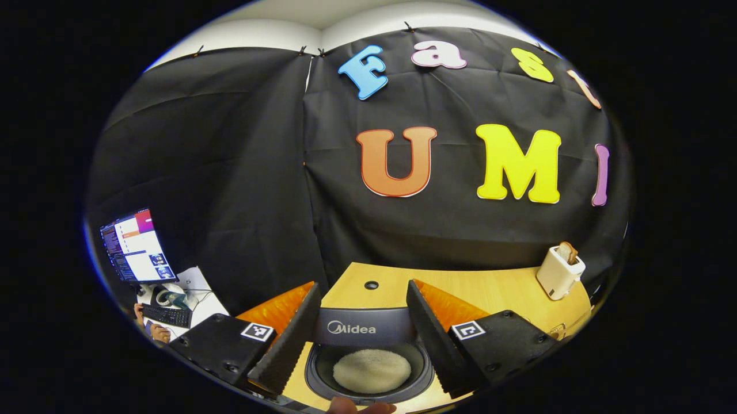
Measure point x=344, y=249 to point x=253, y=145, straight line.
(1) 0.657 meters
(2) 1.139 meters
1
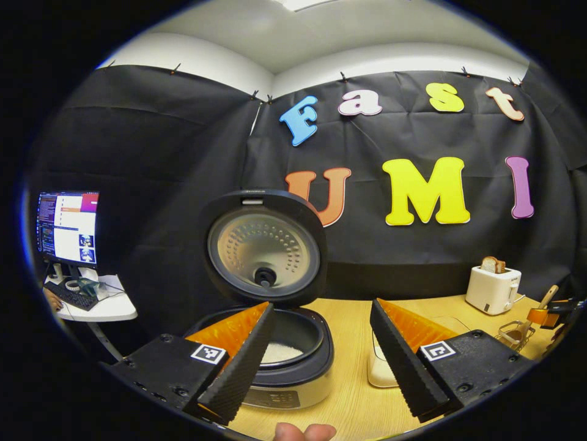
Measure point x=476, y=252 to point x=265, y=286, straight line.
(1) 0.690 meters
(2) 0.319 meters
1
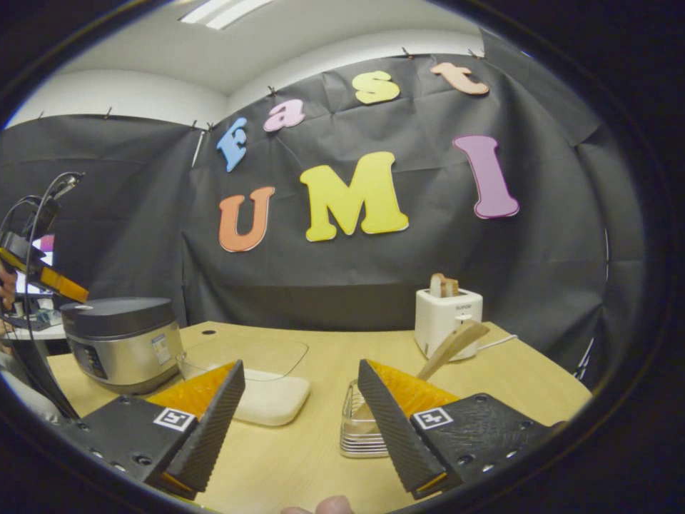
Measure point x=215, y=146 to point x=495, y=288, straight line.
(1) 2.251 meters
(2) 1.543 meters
2
